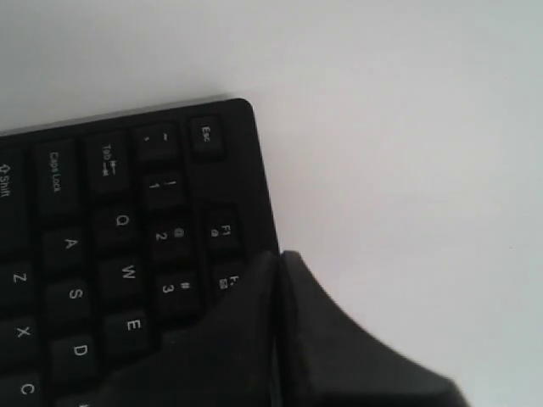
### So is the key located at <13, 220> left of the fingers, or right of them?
left

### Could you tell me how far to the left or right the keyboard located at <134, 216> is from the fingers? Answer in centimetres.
left by 5.2 centimetres

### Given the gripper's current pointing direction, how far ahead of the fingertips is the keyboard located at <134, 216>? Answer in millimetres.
roughly 42 millimetres

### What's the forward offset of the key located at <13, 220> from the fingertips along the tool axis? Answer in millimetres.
roughly 40 millimetres

